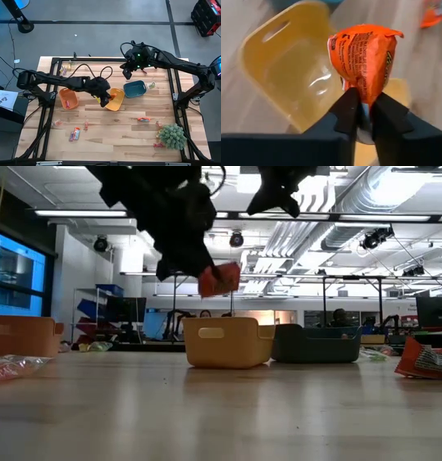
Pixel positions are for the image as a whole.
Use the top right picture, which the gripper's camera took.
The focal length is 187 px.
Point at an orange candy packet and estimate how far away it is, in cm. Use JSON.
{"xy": [363, 61], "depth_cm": 9.0}
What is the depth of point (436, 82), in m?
0.28
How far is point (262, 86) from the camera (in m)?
0.16
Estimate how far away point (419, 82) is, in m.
0.28
